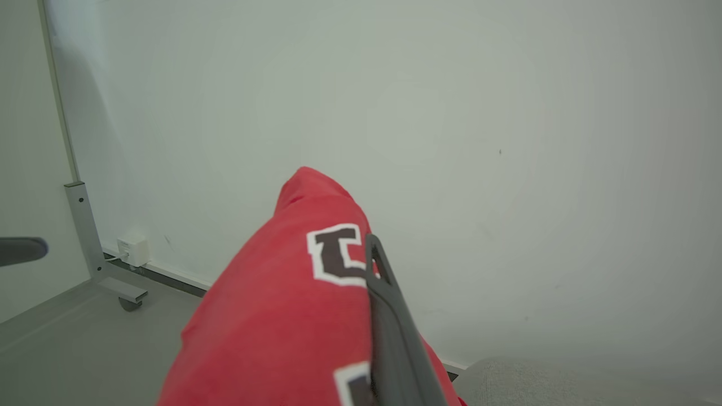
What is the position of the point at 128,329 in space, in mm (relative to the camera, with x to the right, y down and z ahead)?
(-656, 297, 759)

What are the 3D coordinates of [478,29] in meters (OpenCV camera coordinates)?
(0.202, -0.330, 0.447)

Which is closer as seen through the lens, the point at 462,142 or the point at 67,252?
the point at 462,142

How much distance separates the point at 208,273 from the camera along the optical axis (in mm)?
862

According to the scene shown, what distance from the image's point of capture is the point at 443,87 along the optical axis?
0.49 meters

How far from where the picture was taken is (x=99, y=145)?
828 mm

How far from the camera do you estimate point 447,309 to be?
642mm

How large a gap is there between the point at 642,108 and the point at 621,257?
264mm

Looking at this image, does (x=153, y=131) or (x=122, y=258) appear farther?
(x=122, y=258)

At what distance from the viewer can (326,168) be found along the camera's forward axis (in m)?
0.62

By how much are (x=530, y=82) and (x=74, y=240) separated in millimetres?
1163

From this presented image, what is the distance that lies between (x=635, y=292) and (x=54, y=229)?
4.469 ft

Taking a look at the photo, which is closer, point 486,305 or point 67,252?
point 486,305

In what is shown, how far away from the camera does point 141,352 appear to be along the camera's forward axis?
0.70 metres

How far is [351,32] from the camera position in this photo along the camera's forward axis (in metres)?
0.51

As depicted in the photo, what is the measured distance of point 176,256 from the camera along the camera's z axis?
0.89 meters

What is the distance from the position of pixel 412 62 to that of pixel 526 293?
0.52 meters
